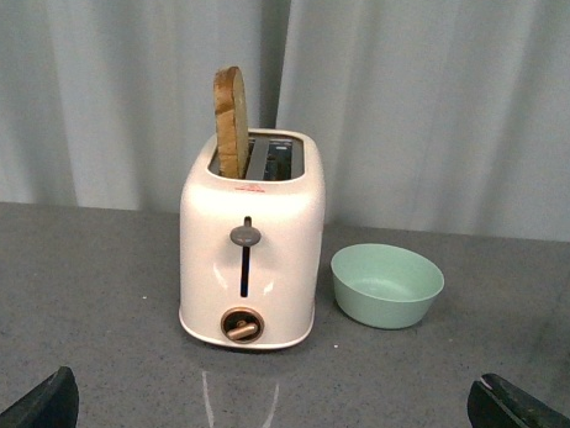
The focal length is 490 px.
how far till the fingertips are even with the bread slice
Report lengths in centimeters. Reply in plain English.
The bread slice: 39.1 cm.

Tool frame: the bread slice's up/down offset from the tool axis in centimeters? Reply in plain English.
0.3 cm up in the tool frame.

